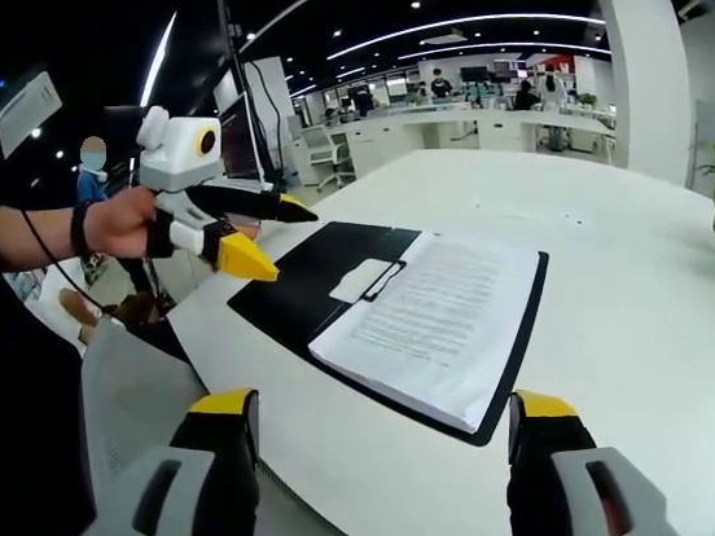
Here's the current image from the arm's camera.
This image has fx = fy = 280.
Which sits closer to the camera, the point at (527, 288) or the point at (293, 165), in this frame? Answer in a sentence.
The point at (527, 288) is closer.

Camera distance of the point at (421, 466)? Give it in inches. Answer in a sentence.
I'd estimate 7.3 in.

Tell me how far it is between the point at (174, 360) and the point at (293, 165). Give it in inches. Answer in a sentence.
I get 155.5 in.

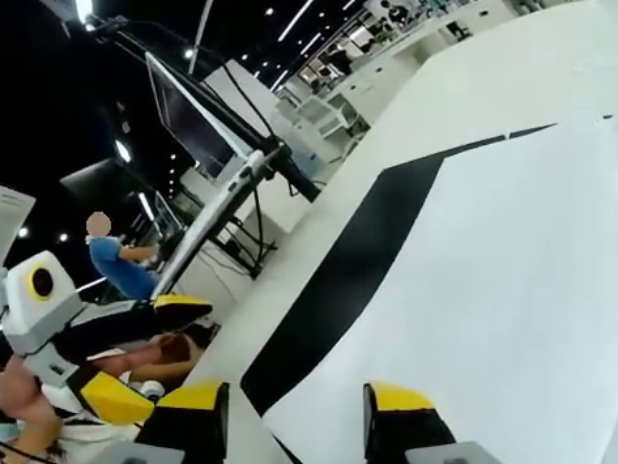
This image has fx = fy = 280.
Which sits closer to the camera, the point at (305, 459) or the point at (96, 309), in this frame? Answer in a sentence.
The point at (305, 459) is closer.

Camera distance of the point at (472, 331)? Give it in inches. Answer in a sentence.
I'd estimate 4.7 in.

Tell me how far it is between the point at (238, 126) and the point at (252, 67). Give it in inches. Answer in a sentence.
I get 207.0 in.

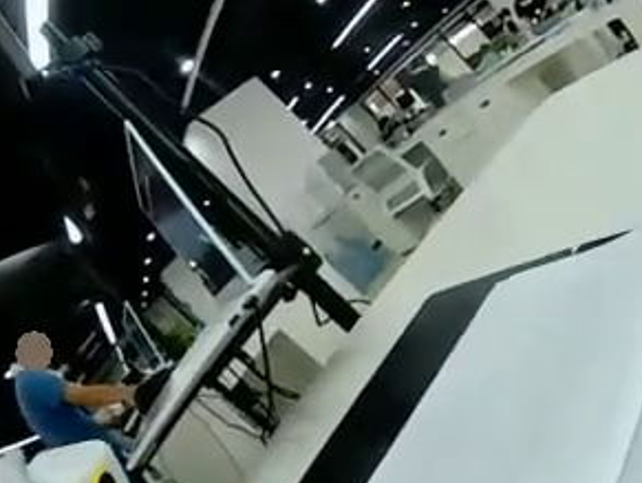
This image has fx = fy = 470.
Which sits closer to the camera, the point at (358, 331) or the point at (396, 252), in this frame? Answer in a sentence.
The point at (358, 331) is closer.

Camera distance of the point at (621, 451)? Give it in inches. Answer in a sentence.
I'd estimate 5.3 in.

Tell me how far it is between the point at (396, 252) and the point at (358, 331). Give it in inches. Answer in a sentence.
I get 126.7 in.

